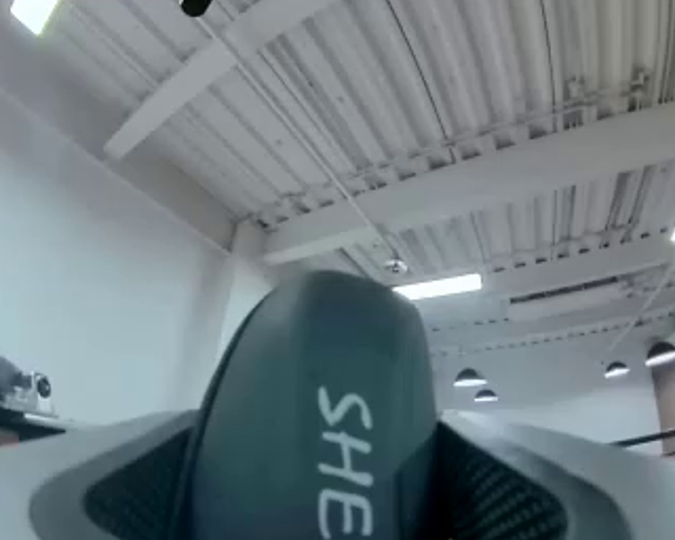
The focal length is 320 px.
The camera's distance to the surface at (294, 167) comes out to 240 cm.
Out of the surface at (83, 237) and the dark oval case at pixel (319, 532), the one further from the camera is the surface at (83, 237).
Of the surface at (509, 22) and the surface at (180, 330), the camera is farther from the surface at (180, 330).
In camera coordinates, the surface at (62, 370) has a depth of 156 cm.
The surface at (560, 91) sits 162 cm from the camera.
In camera coordinates, the surface at (70, 142) has a depth of 169 cm.
